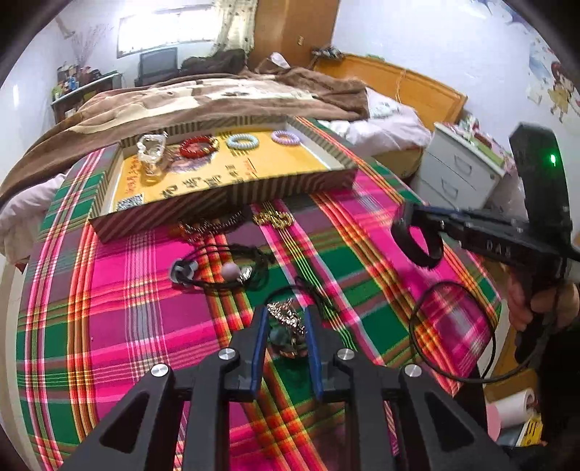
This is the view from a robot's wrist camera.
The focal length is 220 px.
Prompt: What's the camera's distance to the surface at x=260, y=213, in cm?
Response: About 23.2cm

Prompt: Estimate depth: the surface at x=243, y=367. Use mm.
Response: About 71mm

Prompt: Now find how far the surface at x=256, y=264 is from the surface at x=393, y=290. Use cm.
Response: About 13.0cm

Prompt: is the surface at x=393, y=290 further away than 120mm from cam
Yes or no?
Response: Yes

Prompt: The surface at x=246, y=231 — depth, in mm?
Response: About 214mm

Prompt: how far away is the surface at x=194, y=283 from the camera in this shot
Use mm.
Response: About 162mm

